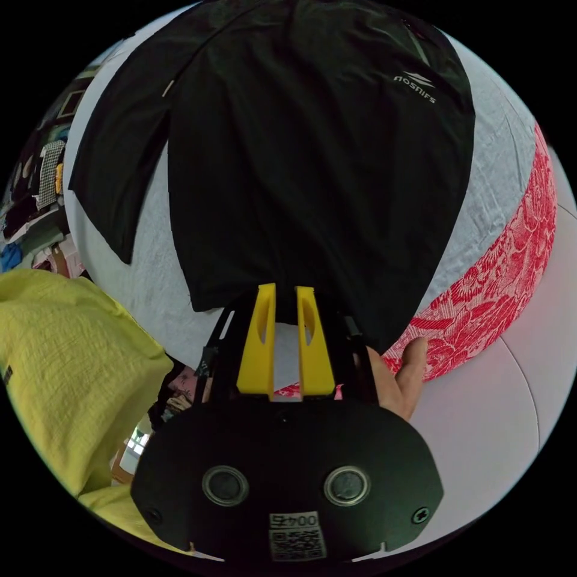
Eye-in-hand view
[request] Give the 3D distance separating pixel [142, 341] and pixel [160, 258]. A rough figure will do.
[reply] 14 inches.
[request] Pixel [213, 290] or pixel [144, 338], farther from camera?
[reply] Pixel [144, 338].
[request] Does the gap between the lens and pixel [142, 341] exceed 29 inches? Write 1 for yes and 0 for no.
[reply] 0
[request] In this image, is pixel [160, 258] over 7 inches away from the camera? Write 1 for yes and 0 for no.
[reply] 1
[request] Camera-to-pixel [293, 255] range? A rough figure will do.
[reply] 9 inches.
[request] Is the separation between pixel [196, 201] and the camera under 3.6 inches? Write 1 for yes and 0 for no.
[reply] 0
